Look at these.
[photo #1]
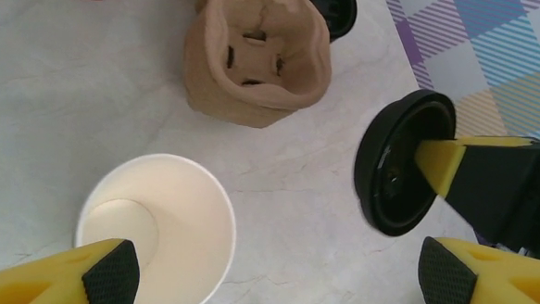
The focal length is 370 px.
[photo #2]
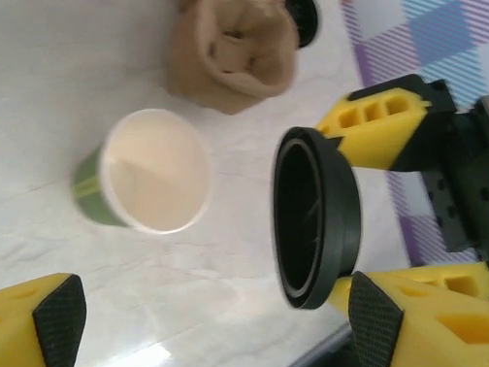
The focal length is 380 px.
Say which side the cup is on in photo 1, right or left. Left
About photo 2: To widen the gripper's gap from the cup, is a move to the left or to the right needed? Right
